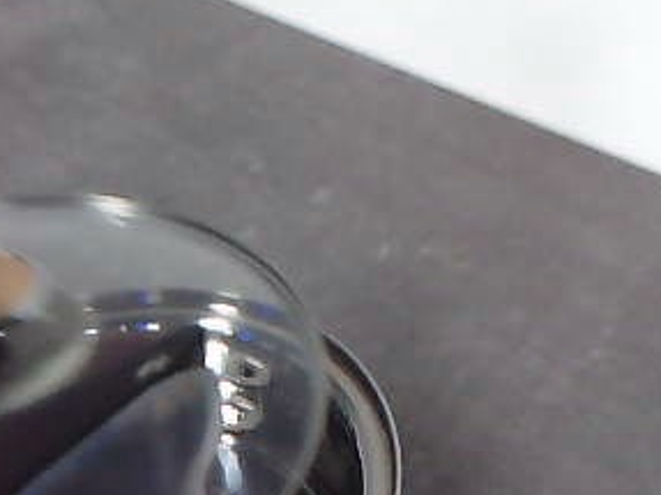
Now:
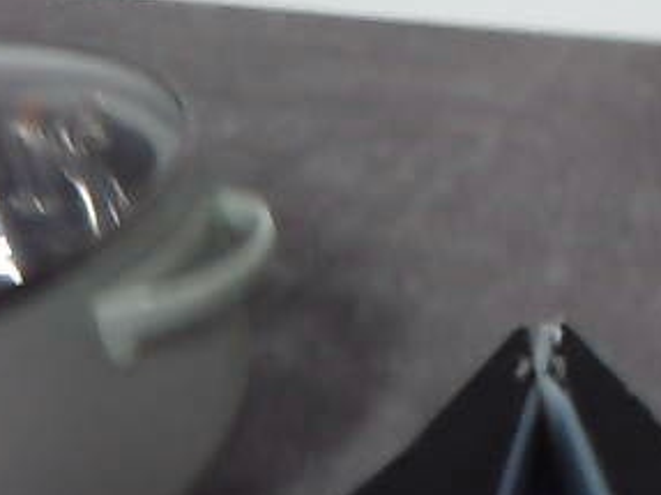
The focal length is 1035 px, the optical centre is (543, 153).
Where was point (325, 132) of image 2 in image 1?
[466, 277]
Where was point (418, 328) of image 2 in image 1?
out of view
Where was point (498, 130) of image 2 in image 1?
[618, 313]
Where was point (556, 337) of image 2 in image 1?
on the gripper
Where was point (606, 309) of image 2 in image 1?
out of view
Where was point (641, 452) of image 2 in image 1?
on the gripper
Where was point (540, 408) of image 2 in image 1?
on the gripper
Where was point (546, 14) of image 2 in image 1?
out of view
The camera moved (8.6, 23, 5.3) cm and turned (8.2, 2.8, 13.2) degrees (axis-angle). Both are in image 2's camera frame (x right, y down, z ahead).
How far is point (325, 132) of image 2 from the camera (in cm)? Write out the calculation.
In image 1: (466, 277)
Lens distortion: small
Corrected for the turn = (466, 277) rotated by (-8.2, -2.8, -13.2) degrees = (461, 451)
Parallax in y = 451 − 132 = 319 px
Pixels from centre = 451 − 153 = 298 px
Depth = (focal length × move down − pixels from centre × move ahead) / parallax = (1035 × 23 − 298 × 5.3) / 319 = (23805 − 1579.4) / 319 = 22225.6 / 319 = 69.7 cm
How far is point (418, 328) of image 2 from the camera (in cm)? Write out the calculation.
In image 1: out of view, so can't triangulate
Estimated depth ≈ 50.3 cm
